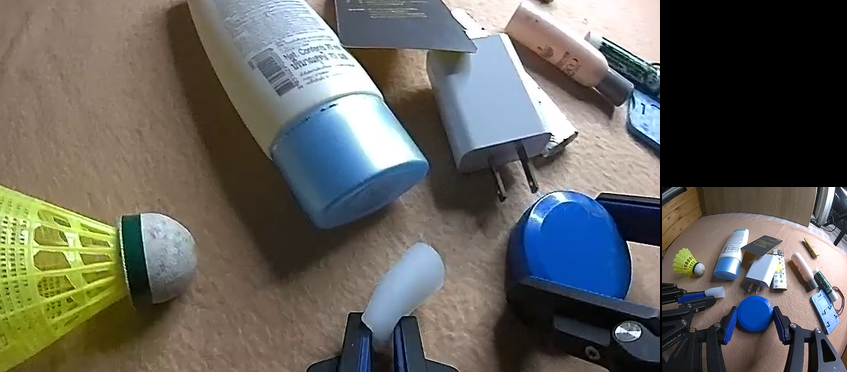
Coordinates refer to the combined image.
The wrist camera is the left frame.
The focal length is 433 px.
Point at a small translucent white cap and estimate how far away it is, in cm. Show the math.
Location: (405, 289)
Edges: (380, 279), (417, 309)
Size in the image = sqrt((417 - 380)^2 + (309 - 279)^2) = 48 px
Actual size ≈ 1.3 cm
Distance from the camera = focal length * actual size / size in the image = 433 * 1.3 / 48 = 11.7 cm
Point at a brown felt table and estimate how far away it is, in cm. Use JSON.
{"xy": [29, 71], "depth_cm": 14.6}
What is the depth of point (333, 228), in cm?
14.2
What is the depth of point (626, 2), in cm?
25.2
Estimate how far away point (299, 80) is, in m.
0.129
